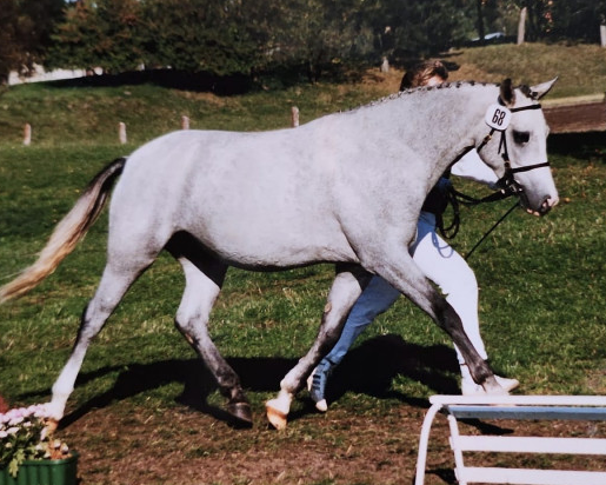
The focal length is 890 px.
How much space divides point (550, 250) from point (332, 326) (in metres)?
7.26

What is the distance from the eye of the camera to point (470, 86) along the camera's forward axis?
6.30 m

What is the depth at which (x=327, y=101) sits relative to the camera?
1776 inches

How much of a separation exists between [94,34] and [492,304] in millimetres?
37915

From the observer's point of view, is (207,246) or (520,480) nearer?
(520,480)

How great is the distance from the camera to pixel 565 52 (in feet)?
177

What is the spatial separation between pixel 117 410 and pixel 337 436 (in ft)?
7.54

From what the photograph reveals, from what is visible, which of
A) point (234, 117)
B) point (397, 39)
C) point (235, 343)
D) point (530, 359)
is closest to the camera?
point (530, 359)

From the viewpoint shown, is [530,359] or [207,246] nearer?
[207,246]

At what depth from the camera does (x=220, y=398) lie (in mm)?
8481

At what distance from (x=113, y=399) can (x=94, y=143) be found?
2858cm

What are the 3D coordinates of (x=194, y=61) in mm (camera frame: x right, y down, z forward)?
(-5427, -9055, 44783)

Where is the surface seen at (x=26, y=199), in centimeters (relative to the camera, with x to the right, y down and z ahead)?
(-743, -115, 2403)

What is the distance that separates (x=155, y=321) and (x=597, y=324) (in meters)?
5.62

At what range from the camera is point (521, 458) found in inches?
242

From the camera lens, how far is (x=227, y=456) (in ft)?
21.6

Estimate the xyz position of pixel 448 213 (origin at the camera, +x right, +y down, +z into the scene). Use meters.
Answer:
(2.94, -0.58, 17.98)

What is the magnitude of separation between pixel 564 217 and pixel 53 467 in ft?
39.7

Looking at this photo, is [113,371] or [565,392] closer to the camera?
[565,392]

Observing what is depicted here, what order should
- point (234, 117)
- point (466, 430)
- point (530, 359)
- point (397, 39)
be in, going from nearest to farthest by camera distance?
point (466, 430), point (530, 359), point (234, 117), point (397, 39)

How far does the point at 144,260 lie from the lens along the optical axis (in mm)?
7187

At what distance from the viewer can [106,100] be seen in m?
41.8

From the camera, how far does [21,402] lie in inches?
339
